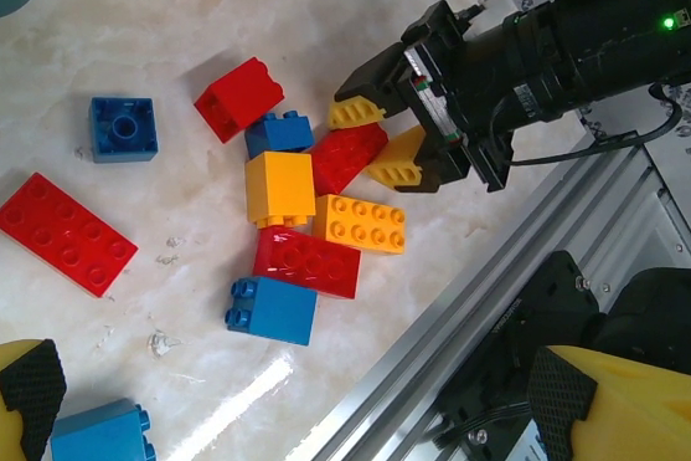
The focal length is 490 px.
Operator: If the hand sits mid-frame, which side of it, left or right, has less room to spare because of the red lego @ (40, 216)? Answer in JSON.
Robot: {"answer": "left"}
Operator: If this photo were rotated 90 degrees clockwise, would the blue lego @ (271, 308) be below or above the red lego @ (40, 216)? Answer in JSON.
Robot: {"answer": "below"}
